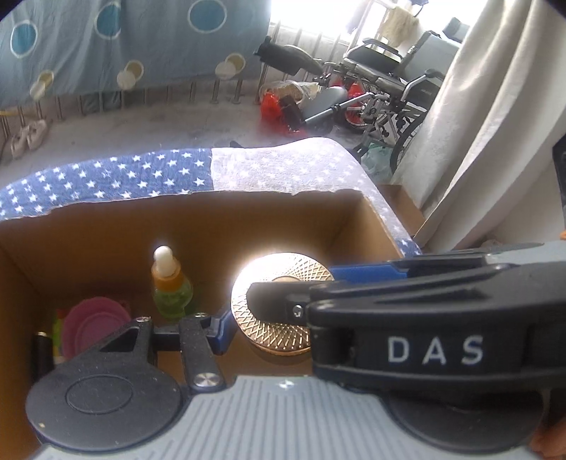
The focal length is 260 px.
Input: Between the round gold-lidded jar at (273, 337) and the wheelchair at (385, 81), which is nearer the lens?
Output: round gold-lidded jar
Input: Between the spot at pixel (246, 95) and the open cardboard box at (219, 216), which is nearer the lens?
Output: open cardboard box at (219, 216)
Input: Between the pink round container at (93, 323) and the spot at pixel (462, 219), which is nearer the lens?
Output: pink round container at (93, 323)
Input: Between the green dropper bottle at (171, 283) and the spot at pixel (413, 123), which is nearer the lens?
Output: green dropper bottle at (171, 283)
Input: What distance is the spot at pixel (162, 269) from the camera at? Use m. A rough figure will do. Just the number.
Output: 0.14
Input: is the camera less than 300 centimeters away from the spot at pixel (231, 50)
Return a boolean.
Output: True
